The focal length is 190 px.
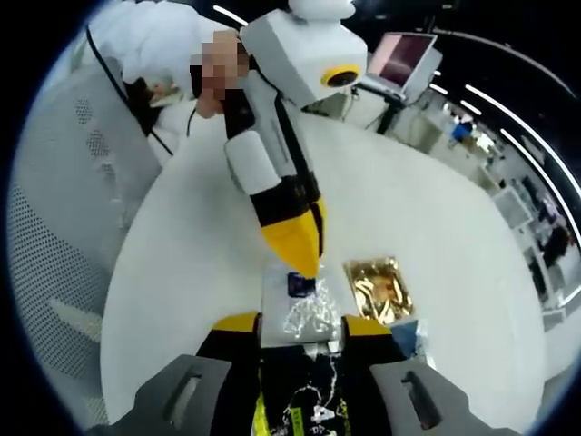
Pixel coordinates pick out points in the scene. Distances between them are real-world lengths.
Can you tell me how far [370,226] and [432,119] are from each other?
10.342 ft

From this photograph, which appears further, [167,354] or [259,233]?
[259,233]

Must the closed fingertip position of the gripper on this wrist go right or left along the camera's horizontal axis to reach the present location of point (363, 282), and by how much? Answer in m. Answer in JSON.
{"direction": "right", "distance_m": 0.043}

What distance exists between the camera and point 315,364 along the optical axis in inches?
4.11

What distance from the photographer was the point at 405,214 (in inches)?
9.60

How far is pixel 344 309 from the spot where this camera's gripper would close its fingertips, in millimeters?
28

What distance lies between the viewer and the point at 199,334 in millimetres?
100

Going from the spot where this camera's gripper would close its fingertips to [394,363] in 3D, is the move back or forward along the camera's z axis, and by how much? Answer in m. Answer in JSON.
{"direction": "back", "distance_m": 0.077}

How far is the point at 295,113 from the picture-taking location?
131mm

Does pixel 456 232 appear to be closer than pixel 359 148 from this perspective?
Yes

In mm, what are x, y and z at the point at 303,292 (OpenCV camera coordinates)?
(1, 52, 140)

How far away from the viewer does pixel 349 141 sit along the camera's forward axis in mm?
354

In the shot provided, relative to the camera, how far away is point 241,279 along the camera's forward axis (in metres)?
0.135

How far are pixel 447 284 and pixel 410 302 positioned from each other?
80mm

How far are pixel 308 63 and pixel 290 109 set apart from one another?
50 millimetres

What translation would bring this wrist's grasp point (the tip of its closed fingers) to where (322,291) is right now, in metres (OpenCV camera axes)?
(0.005, -0.003, 0.018)

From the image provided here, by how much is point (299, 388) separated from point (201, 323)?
7.9 centimetres

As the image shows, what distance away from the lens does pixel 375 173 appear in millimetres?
294

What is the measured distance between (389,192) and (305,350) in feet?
0.814

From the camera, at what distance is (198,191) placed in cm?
17.8

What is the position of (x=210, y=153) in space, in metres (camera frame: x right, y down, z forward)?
(-0.124, -0.097, 0.223)

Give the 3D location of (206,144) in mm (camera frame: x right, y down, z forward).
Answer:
(-138, -116, 234)

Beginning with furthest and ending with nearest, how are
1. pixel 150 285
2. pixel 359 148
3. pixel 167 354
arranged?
pixel 359 148, pixel 150 285, pixel 167 354

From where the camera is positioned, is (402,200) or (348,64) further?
(402,200)

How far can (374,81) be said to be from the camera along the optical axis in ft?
1.397

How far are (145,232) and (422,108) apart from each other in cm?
375.5

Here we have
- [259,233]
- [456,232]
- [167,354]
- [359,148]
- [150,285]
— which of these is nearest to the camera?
[167,354]
